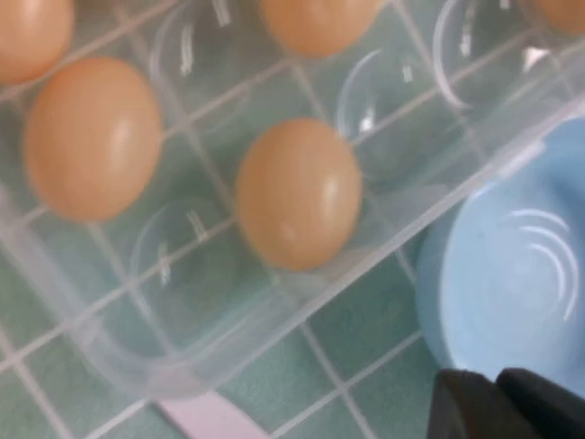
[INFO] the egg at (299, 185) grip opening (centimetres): 4.3
